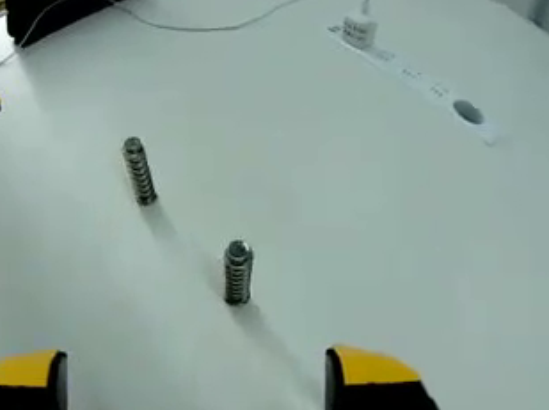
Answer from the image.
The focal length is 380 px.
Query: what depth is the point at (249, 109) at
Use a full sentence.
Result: The estimated depth of the point at (249, 109) from the camera is 34.3 centimeters.
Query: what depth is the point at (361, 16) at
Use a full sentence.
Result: The estimated depth of the point at (361, 16) from the camera is 40.9 centimeters.
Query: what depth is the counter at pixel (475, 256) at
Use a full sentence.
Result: The estimated depth of the counter at pixel (475, 256) from the camera is 26.3 centimeters.
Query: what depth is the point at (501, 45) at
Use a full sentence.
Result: The estimated depth of the point at (501, 45) from the camera is 52.5 centimeters.
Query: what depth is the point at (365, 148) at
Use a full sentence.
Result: The estimated depth of the point at (365, 148) from the camera is 32.3 centimeters.
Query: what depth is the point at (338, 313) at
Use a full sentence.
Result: The estimated depth of the point at (338, 313) from the camera is 22.9 centimeters.
